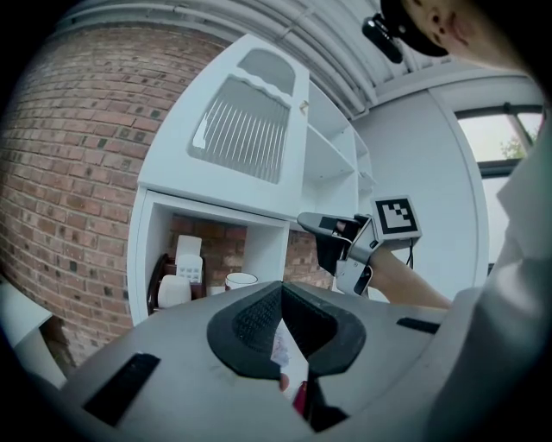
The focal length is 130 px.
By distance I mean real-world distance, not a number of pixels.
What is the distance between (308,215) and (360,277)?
0.13m

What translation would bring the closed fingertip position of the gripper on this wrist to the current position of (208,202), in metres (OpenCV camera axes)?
(-0.125, -0.081, 0.091)

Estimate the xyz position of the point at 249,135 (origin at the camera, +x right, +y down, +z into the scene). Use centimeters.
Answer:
(-5.6, -16.2, 22.5)

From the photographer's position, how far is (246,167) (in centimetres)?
22.0

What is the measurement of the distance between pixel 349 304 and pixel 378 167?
4.367 ft

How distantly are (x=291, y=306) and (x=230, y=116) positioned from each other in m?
0.30

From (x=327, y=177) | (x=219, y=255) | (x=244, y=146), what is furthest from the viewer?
(x=327, y=177)

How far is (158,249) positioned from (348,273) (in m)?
0.34

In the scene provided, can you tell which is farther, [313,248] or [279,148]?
[313,248]

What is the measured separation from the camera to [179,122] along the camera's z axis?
15.2 centimetres

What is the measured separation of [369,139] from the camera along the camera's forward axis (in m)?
1.03

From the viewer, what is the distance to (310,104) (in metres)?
0.52

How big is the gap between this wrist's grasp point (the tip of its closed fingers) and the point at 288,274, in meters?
0.62

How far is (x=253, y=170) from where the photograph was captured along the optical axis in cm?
22.7

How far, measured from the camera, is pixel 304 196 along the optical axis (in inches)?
26.22

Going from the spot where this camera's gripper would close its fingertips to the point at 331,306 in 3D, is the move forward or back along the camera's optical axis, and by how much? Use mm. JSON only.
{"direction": "back", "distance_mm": 45}

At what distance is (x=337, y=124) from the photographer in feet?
2.01

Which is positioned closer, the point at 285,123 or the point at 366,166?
the point at 285,123

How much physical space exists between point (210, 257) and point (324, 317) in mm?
498

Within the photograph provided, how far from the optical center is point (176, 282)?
0.16 meters

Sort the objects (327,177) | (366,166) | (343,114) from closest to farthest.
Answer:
(327,177) < (366,166) < (343,114)

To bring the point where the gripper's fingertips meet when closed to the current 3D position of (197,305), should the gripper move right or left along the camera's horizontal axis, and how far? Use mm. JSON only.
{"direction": "left", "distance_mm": 57}

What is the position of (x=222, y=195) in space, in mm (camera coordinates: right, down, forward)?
(-90, -37, 196)

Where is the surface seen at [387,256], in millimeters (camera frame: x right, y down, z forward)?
(154, 54, 148)

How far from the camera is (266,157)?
0.798 ft

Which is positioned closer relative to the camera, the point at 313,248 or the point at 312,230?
the point at 312,230

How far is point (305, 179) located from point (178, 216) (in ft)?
2.00
